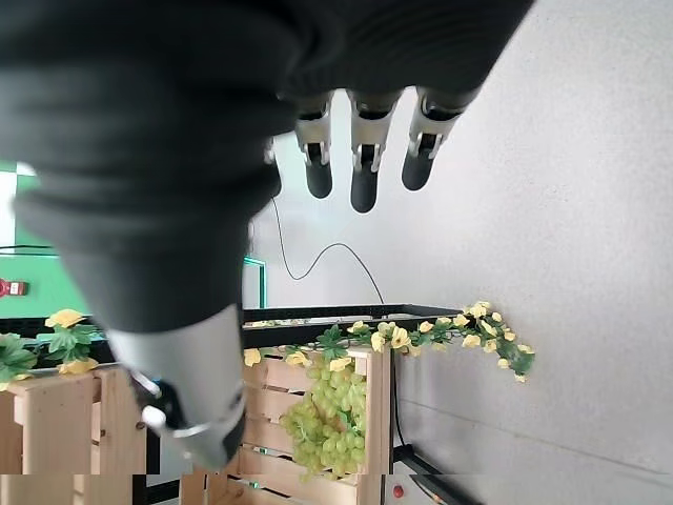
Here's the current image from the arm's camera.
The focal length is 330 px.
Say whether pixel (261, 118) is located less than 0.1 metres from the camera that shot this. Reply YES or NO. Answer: YES
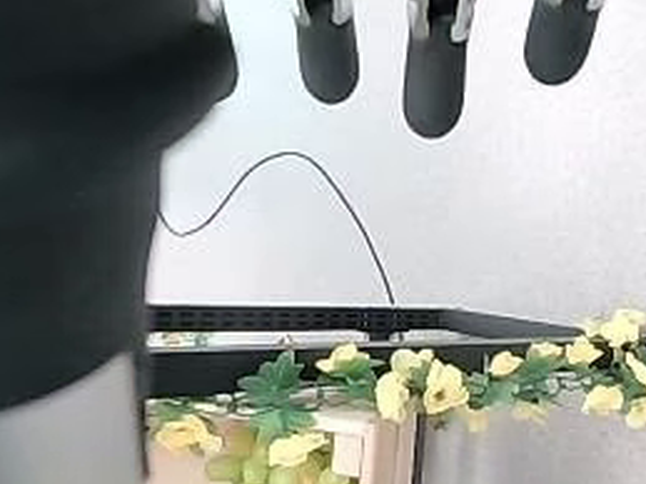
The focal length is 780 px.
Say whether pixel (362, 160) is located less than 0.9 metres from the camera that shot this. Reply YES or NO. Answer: NO
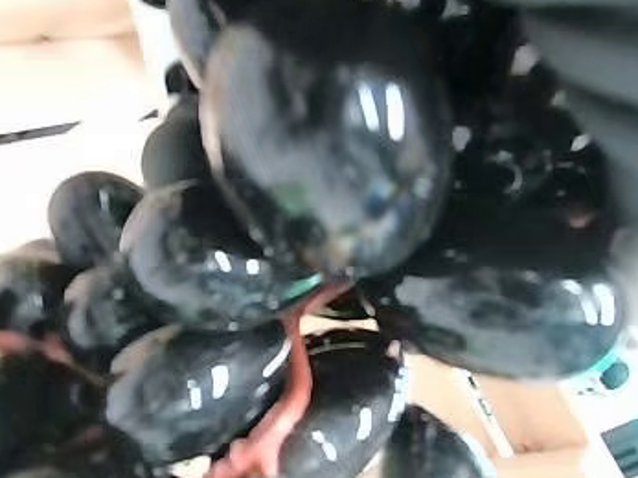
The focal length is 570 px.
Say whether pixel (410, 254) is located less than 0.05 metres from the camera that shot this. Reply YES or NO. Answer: NO
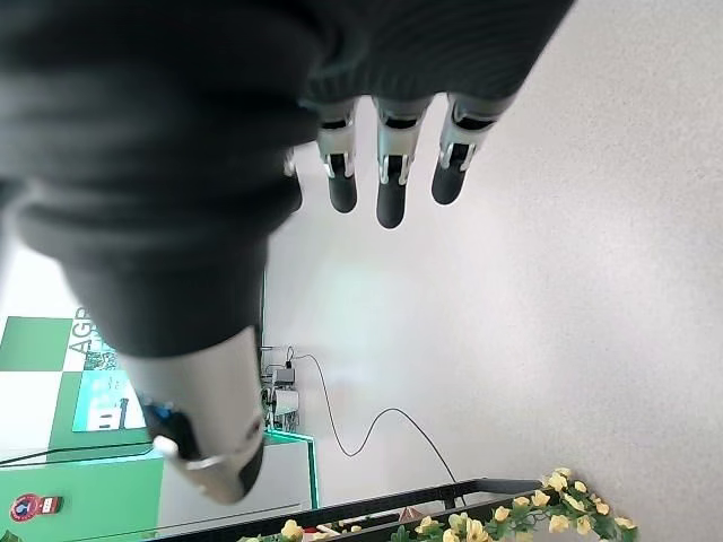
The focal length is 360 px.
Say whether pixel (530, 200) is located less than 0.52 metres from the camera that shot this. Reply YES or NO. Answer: NO
